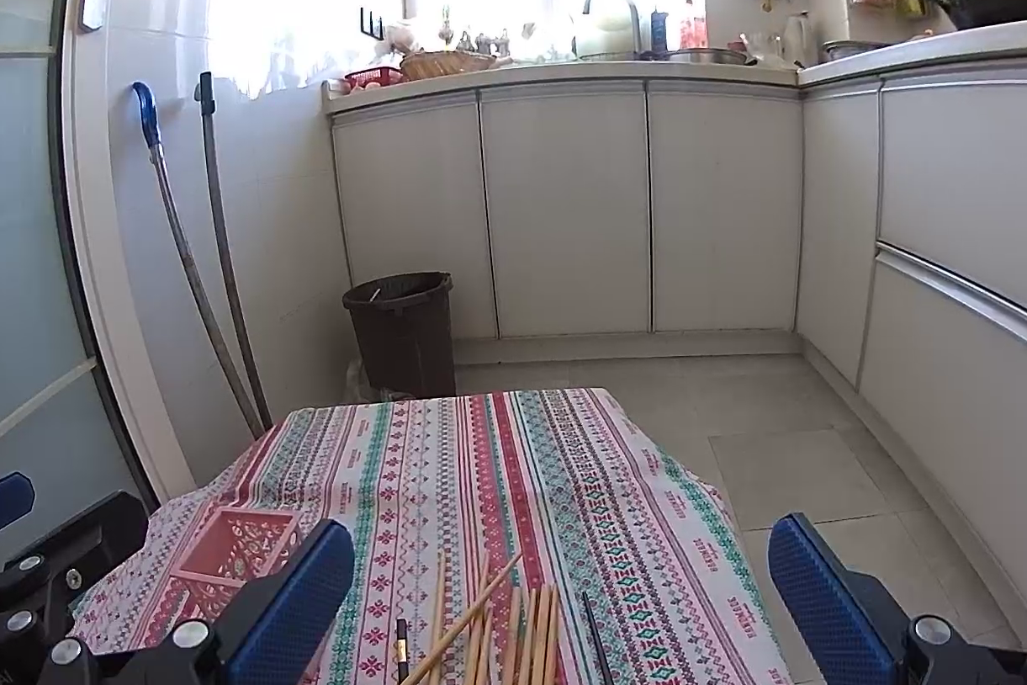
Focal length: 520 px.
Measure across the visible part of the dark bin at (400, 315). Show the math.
Real size ≈ 21.5 cm
Edges: (356, 337), (450, 334)
Apparent size = √((450 - 356)² + (337 - 334)²) = 94 px
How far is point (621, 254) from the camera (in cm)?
126.2
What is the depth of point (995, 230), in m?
0.496
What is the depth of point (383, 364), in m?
1.115
